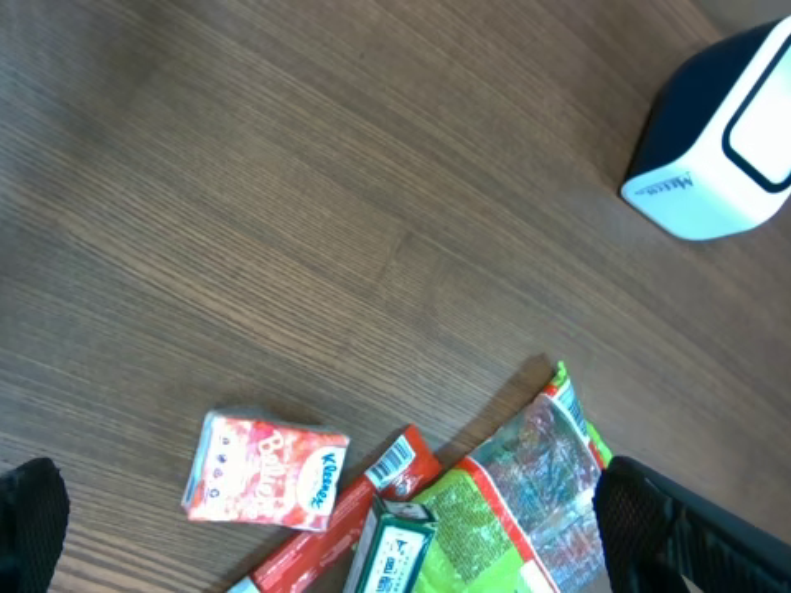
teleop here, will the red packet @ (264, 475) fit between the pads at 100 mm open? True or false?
true

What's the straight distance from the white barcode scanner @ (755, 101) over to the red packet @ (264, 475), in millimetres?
approx. 363 mm

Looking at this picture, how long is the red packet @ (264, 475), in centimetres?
approx. 7.2 cm

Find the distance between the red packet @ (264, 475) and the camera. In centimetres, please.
approx. 26.0 cm

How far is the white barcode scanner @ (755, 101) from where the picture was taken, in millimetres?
approx. 323 mm

